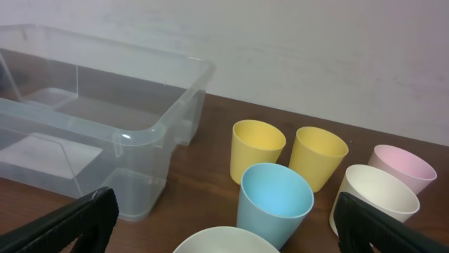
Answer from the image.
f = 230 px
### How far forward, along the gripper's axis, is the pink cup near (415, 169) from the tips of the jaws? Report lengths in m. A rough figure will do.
Around 0.21 m forward.

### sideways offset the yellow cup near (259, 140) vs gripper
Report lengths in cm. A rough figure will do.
6 cm to the right to line up with the yellow cup near (259, 140).

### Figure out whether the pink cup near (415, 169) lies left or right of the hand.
Right, no doubt.

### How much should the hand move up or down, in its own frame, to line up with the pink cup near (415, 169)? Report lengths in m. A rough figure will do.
The up/down offset of the pink cup near (415, 169) from the tool axis, in the gripper's frame, is 0.13 m down.

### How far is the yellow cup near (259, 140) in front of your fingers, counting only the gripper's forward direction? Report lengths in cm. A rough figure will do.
24 cm from the fingertips.

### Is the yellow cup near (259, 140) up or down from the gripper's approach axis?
In the gripper's frame, pointing straight at the yellow cup near (259, 140) requires the gripper to move down.

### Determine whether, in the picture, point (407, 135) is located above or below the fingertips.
Point (407, 135) appears above the fingertips in the picture.

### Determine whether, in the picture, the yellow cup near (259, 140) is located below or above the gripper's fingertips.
In the picture, the yellow cup near (259, 140) is above the gripper's fingertips.

